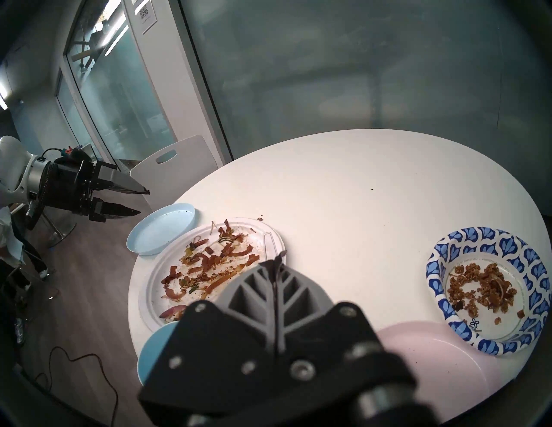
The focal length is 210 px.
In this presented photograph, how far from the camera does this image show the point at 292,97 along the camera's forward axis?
3.096ft

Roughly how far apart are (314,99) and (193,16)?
79.7cm

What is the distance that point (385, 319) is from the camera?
23.4cm

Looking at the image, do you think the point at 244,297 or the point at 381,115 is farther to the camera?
the point at 381,115

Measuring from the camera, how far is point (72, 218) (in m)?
2.894

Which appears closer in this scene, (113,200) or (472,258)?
(472,258)

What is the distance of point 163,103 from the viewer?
4.570ft

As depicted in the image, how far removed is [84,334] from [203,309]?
187.5 cm

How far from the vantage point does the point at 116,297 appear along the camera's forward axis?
4.504 feet

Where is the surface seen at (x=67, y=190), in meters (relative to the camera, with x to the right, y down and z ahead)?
(-0.321, -0.028, 0.274)

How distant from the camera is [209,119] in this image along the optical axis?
123.7 cm

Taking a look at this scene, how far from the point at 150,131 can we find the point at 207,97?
1.139 meters

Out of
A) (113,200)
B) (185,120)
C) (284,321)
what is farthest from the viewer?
(113,200)

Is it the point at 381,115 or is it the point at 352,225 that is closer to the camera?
the point at 352,225

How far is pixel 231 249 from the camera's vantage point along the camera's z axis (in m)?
0.397

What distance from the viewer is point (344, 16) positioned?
629 millimetres

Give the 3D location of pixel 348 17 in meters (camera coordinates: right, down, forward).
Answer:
(0.266, -0.680, 0.625)

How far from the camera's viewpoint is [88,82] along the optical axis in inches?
90.06

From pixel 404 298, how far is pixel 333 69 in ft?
2.812

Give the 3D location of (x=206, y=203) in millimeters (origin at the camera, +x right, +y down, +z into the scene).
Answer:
(-185, -14, 575)

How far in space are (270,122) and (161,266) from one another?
36.99 inches

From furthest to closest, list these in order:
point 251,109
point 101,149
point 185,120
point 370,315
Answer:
point 101,149 → point 185,120 → point 251,109 → point 370,315

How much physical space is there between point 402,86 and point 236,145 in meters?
0.972
